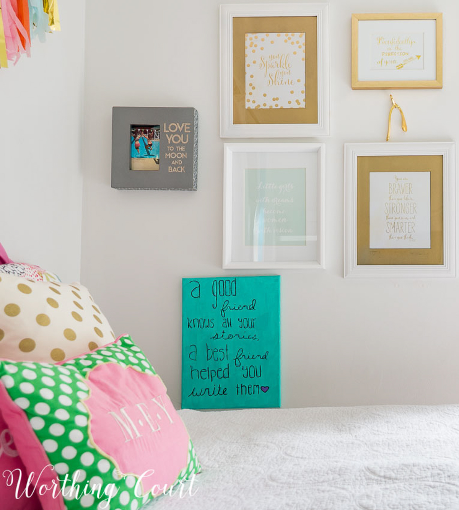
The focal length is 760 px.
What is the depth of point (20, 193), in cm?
212.5
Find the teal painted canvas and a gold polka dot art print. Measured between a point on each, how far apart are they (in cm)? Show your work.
Teal painted canvas: at (230, 342), depth ≈ 246.1 cm
Gold polka dot art print: at (275, 70), depth ≈ 248.5 cm
Difference in the image plane ≈ 89.5 cm
Depth difference = 248.5 − 246.1 = 2.4 cm
Distance = √(difference in the image plane² + depth difference²) = √(89.5² + 2.4²) = 89.5 cm
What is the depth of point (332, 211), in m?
2.491
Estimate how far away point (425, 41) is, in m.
2.461
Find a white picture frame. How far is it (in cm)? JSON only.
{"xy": [400, 210], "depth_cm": 246.9}
